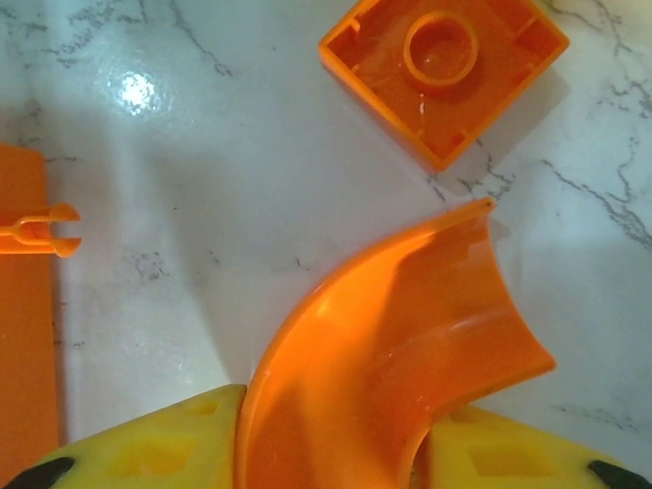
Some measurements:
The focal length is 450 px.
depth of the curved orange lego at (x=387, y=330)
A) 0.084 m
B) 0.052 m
A
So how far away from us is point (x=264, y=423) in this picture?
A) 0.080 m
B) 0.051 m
A
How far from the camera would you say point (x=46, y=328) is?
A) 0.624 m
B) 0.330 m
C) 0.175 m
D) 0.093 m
D
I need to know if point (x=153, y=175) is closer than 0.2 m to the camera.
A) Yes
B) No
A
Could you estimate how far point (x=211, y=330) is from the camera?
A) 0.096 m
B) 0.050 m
A
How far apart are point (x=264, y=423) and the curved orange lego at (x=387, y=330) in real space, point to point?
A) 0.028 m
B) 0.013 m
A
